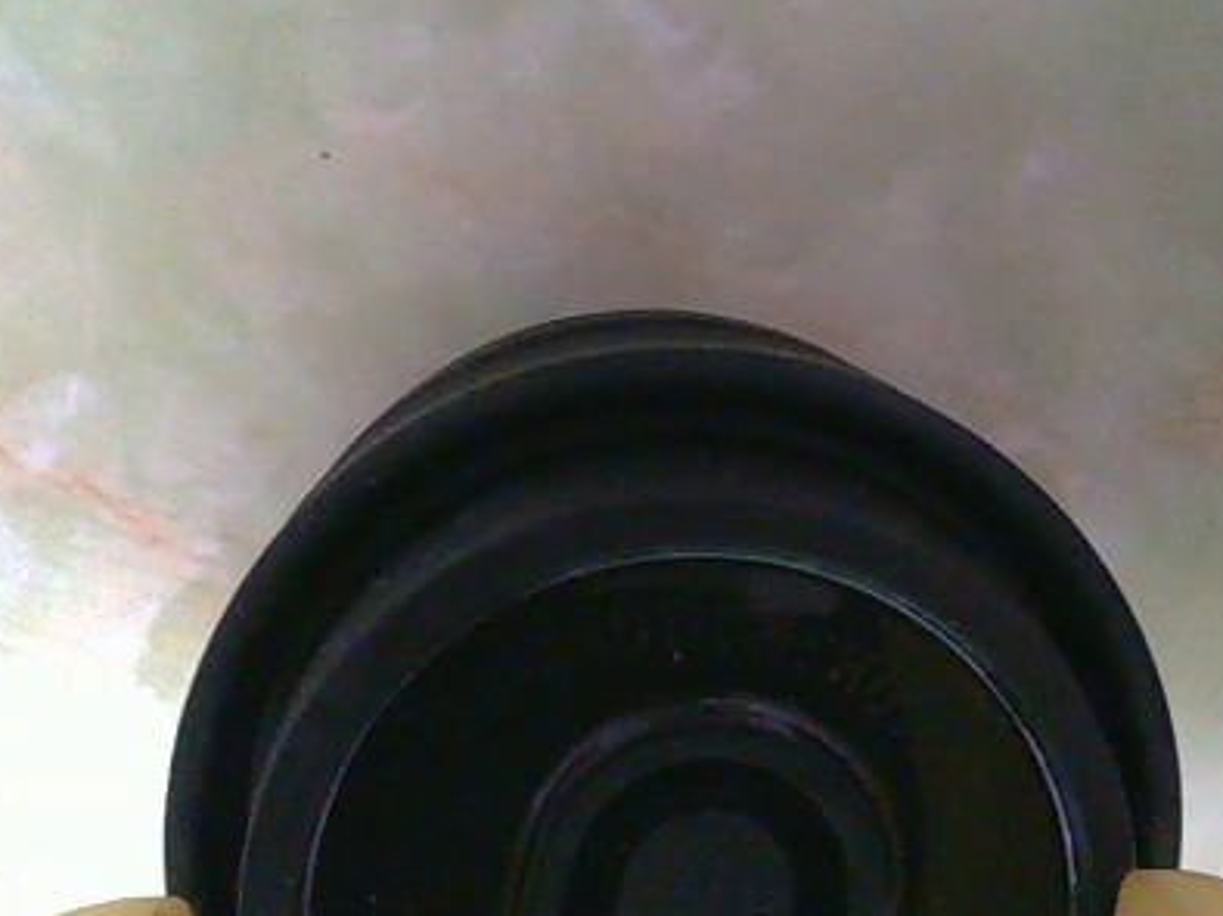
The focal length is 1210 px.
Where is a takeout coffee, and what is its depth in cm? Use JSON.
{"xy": [672, 656], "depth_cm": 9.1}
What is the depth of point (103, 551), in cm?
13.3
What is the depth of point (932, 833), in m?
0.095
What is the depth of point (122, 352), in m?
0.129
